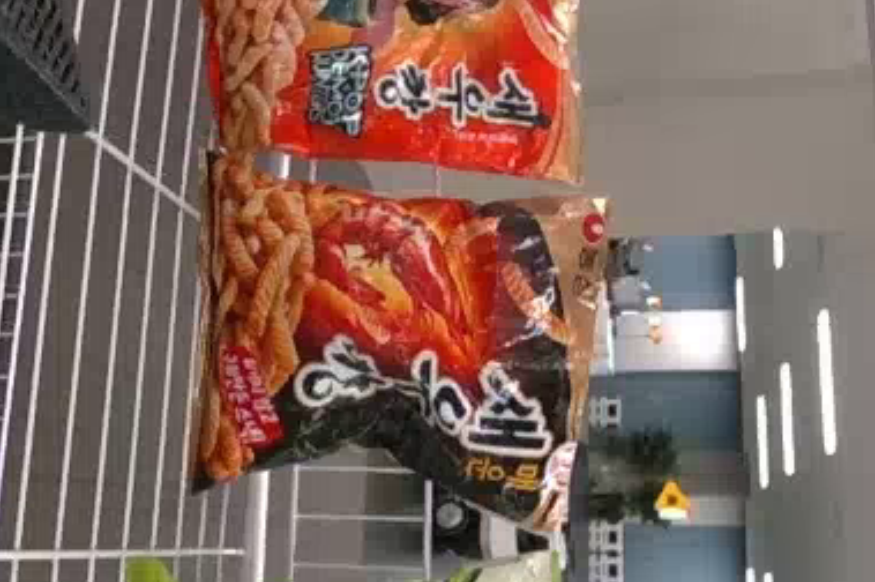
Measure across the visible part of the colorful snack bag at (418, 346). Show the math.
Physical span ≈ 18.8 cm
Edges: (203, 321), (588, 366)
Span in the image = √((588 - 203)² + (366 - 321)²) = 388 px
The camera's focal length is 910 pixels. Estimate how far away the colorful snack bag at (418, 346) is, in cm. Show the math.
Depth = focal length · physical span / span in the image = 910 · 18.8 / 388 = 44.1 cm
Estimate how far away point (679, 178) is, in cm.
189.2
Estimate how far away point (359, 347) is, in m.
0.416
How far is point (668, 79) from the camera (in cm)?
158.8
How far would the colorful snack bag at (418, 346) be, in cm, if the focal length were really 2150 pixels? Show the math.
Depth = focal length · physical span / span in the image = 2150 · 18.8 / 388 = 104.2 cm
